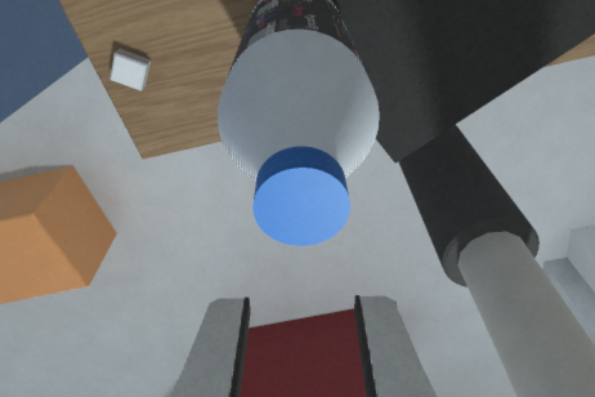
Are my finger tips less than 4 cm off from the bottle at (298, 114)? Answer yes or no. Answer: no
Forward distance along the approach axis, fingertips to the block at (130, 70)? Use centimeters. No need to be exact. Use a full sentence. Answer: Projected onto the approach axis, the distance from the fingertips to the block at (130, 70) comes to 23 cm.
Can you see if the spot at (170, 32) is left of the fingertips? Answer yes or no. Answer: yes
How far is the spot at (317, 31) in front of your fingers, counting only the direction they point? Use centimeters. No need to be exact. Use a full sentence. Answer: The fingertips would draw level with the spot at (317, 31) after a forward move of 13 cm.
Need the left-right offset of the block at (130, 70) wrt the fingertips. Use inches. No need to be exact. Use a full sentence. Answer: To line the gripper up with the block at (130, 70), it needs to move 5 in left.
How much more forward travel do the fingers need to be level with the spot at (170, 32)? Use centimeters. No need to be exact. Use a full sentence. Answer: Looking down the gripper's axis, the fingertips are behind the spot at (170, 32) by 25 cm.
